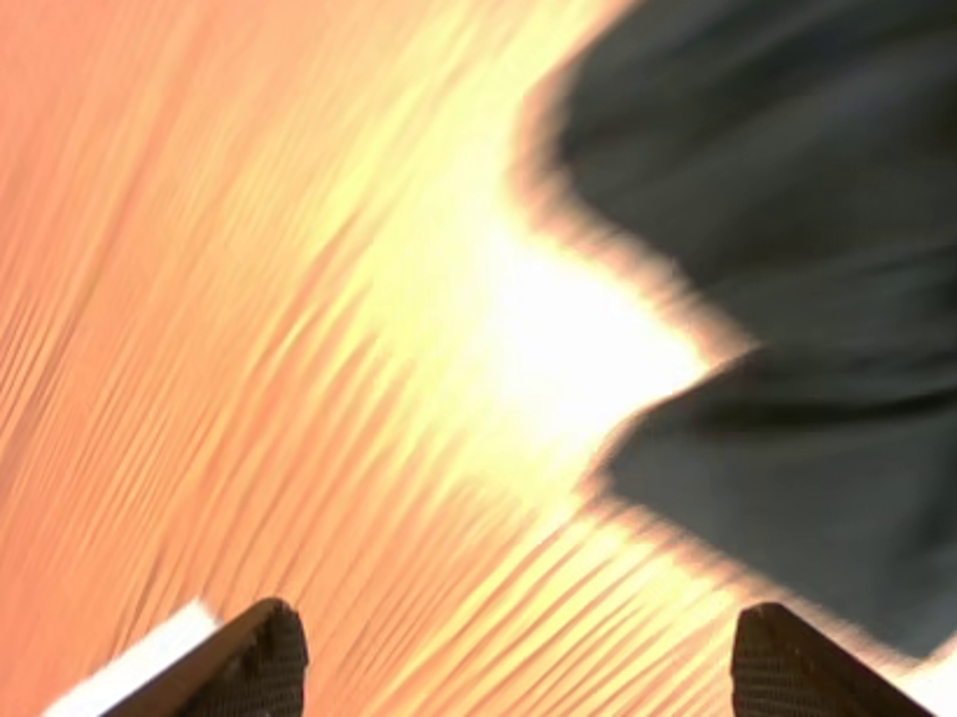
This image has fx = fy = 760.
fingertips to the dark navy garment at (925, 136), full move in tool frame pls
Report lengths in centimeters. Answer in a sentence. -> The TCP reaches the dark navy garment at (925, 136) after a tool-frame translation of 11.2 cm to the right, 4.2 cm up and 14.4 cm forward.
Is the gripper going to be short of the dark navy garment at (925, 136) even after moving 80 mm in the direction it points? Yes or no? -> yes
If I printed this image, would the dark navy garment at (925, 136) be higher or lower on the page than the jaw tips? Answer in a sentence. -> In the image, the dark navy garment at (925, 136) appears higher than the jaw tips.
